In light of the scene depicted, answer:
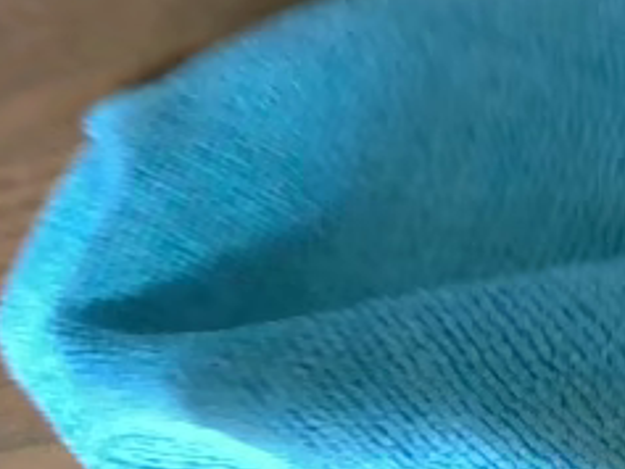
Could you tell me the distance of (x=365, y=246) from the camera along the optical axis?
145 millimetres

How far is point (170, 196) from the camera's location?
0.484 ft

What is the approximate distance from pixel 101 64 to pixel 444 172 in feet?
0.281

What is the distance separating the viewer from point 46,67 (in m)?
0.196

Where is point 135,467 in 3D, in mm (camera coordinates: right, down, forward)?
(-28, 38, 144)

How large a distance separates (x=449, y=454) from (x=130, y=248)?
6.3 cm

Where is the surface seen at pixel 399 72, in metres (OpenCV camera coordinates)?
(0.015, -0.028, 0.146)

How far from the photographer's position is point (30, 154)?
0.650 ft

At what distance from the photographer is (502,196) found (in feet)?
0.463

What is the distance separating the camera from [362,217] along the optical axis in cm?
14.5

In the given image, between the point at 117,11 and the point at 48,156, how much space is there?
0.113 feet

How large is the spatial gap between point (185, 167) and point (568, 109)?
0.065 metres

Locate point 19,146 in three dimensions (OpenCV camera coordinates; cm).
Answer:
(-6.2, -1.9, 19.9)

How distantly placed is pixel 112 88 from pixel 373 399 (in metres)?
0.102

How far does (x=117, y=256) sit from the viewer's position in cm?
14.7

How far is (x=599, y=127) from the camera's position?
13.9 cm

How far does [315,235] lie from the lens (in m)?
0.146
